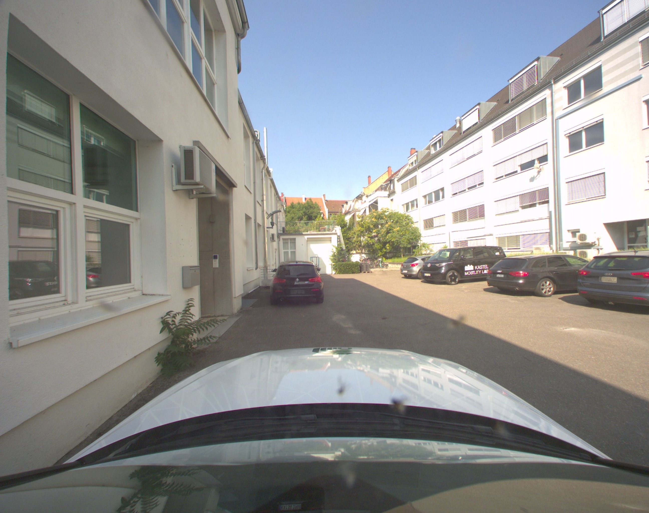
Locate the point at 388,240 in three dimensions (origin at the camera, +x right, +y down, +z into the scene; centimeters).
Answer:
(731, -182, 3005)

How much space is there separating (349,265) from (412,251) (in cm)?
1577

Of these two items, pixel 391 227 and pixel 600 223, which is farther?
pixel 391 227

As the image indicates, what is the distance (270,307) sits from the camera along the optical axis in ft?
24.6

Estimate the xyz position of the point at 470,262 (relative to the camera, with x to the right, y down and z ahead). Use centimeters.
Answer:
(722, 38, 1239)

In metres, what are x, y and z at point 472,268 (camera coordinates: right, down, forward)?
(7.35, 0.70, 12.43)

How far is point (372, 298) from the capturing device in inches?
342

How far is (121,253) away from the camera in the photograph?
3308 millimetres

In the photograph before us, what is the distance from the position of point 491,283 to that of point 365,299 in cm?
493

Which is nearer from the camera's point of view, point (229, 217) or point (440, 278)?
point (229, 217)

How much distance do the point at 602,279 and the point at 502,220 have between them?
1638cm

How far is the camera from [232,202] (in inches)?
262

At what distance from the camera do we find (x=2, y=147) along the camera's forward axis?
1528mm

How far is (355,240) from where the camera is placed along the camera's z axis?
30.4 m

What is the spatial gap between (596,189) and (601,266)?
12.6 metres

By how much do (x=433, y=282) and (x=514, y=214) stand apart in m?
11.8

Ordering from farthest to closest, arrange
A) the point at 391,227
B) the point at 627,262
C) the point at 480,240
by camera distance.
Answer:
the point at 391,227
the point at 480,240
the point at 627,262

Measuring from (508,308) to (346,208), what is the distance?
174 ft

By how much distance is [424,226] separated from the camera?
102 ft

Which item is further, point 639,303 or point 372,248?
point 372,248

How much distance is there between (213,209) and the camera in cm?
641

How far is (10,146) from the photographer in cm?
156

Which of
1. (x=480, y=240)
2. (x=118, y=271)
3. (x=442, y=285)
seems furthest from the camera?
(x=480, y=240)
